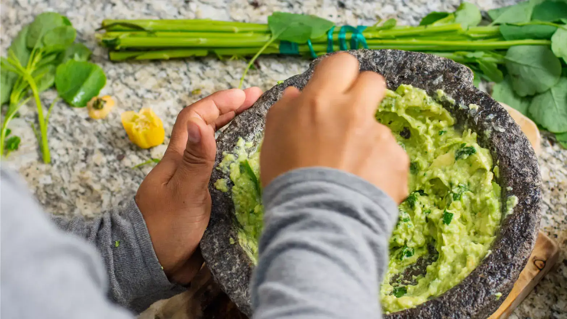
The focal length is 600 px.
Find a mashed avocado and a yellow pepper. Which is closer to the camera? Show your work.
Mashed avocado: pixel (431, 205), depth ~ 34.2 cm
Yellow pepper: pixel (143, 127), depth ~ 45.5 cm
Depths: 34.2 < 45.5
Closer to the camera: mashed avocado
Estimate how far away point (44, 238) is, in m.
0.217
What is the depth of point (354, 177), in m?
0.237
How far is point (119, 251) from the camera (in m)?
0.347
